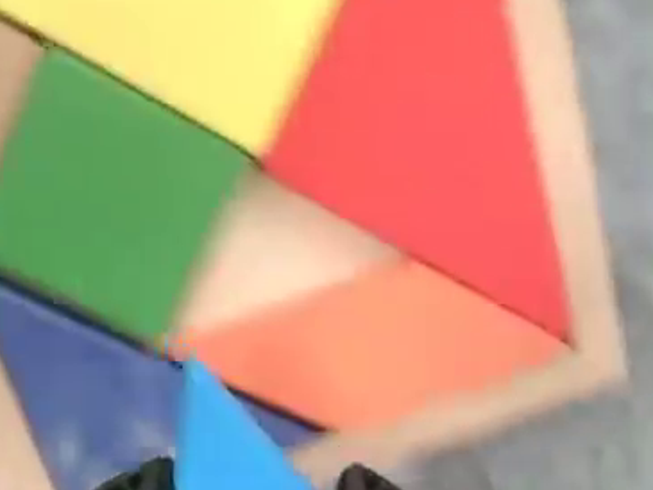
Q1. Can the hand, opened 2 inches, get around the green square at <108, 186>? Write 1 for yes and 0 for no.
A1. 1

Q2. camera to the green square at <108, 186> distance pls
No need to be exact.
A2. 5 inches

